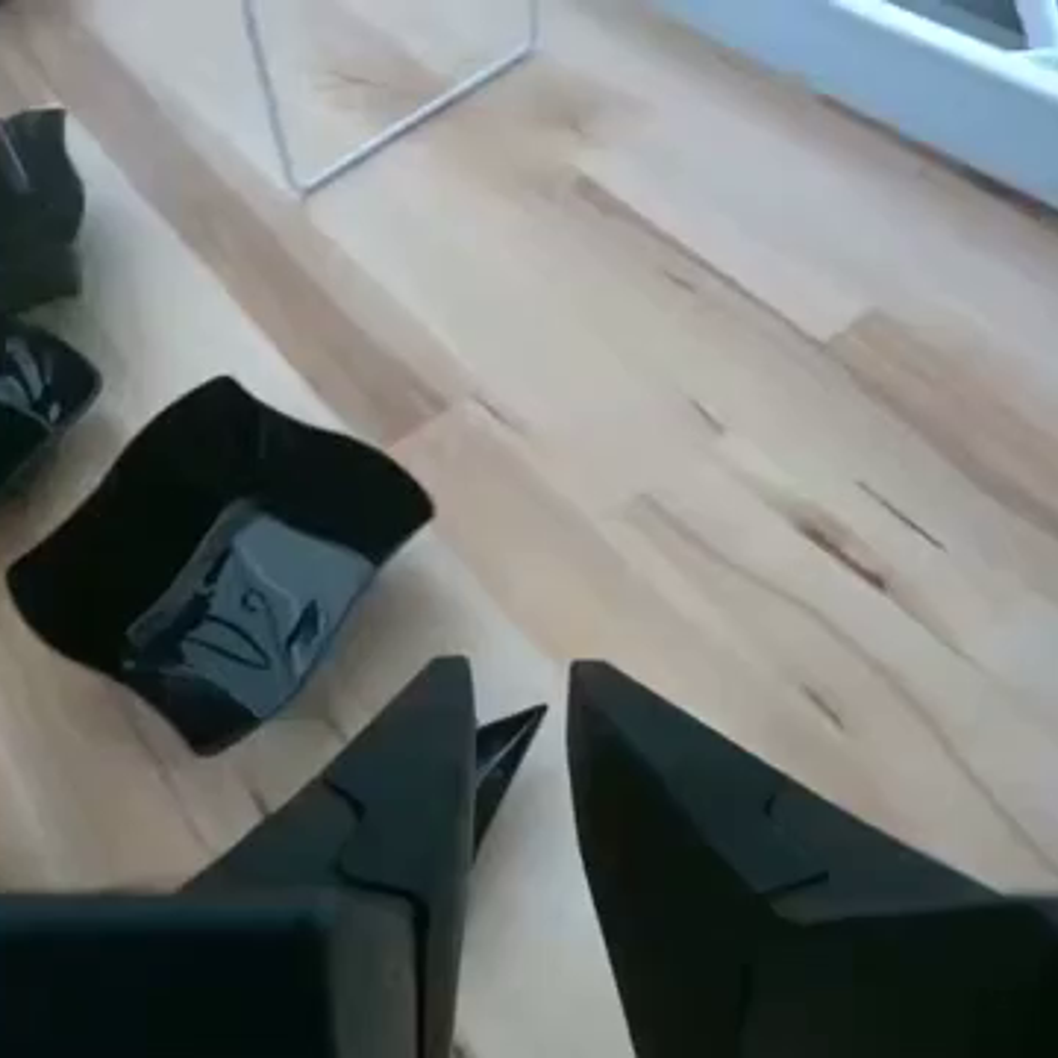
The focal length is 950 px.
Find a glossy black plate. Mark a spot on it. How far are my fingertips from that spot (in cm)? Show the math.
Where the fingertips would meet: at (520, 698), depth ≈ 10.9 cm
Glossy black plate: at (189, 589), depth ≈ 25.7 cm
Ahead = object depth - fingertip depth = 25.7 - 10.9 = 14.8 cm
Right of the fingertips ≈ -7.5 cm
Down from the fingertips ≈ -0.4 cm
Straight-line distance = √(ahead² + right² + down²) = √(14.8² + (-7.5)² + (-0.4)²) = 16.6 cm
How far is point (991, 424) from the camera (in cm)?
26.4
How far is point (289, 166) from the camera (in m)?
0.362
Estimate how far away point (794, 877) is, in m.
0.060
